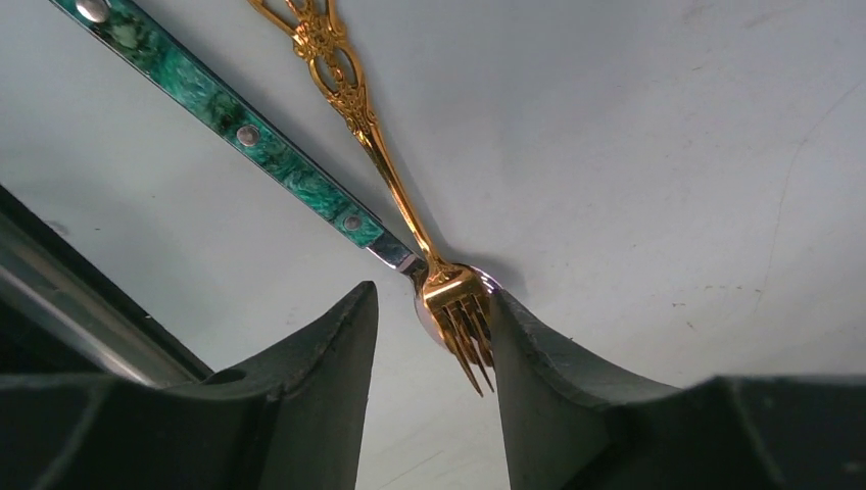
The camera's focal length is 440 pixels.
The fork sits 55 millimeters from the gripper's fingertips.
